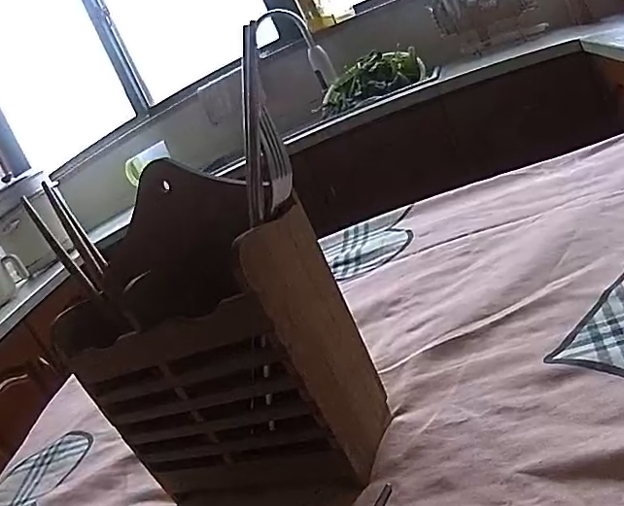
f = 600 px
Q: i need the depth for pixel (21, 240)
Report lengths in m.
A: roughly 1.74 m
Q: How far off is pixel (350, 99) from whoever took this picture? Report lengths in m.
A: roughly 1.60 m
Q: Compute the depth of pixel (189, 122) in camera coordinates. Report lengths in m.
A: roughly 2.07 m
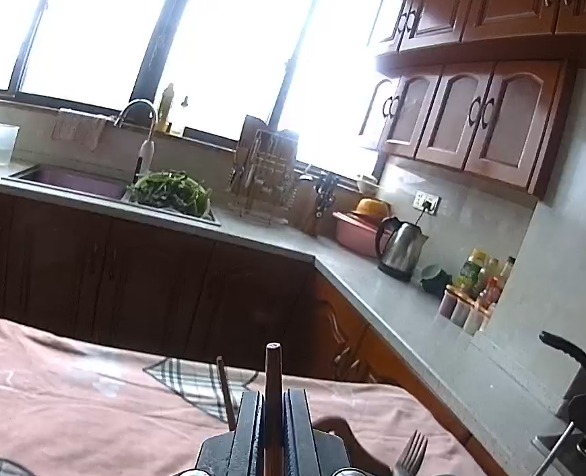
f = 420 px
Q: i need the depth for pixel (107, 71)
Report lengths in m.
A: roughly 1.78 m
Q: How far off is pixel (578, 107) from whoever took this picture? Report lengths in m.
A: roughly 0.92 m
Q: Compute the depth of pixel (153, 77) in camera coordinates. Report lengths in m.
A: roughly 1.84 m
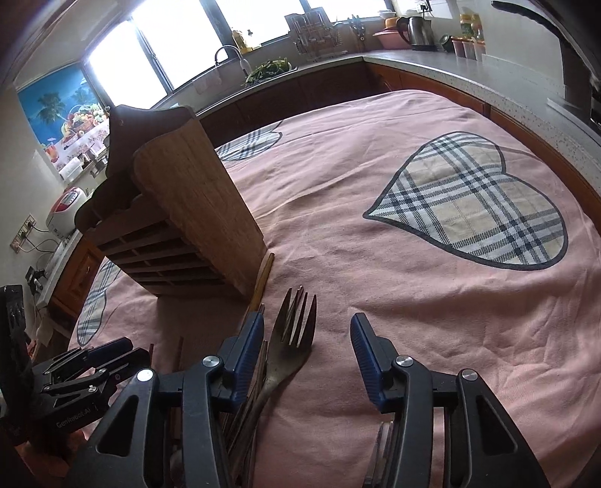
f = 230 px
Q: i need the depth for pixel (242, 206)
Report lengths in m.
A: roughly 0.18 m
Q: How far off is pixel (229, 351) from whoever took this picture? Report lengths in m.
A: roughly 0.09 m
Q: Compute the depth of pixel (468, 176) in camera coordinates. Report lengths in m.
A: roughly 0.17 m
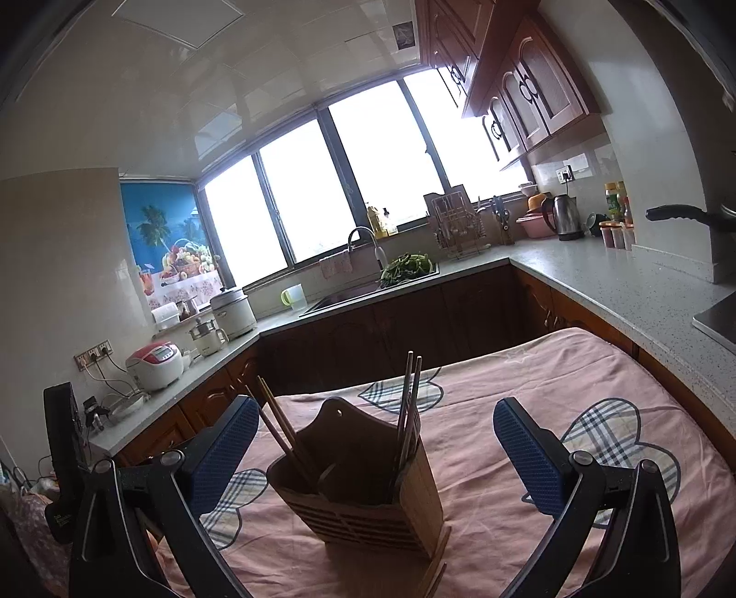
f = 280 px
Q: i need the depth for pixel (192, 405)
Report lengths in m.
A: roughly 1.00 m
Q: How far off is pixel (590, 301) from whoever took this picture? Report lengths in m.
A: roughly 0.50 m
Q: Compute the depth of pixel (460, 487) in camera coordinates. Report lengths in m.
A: roughly 0.29 m
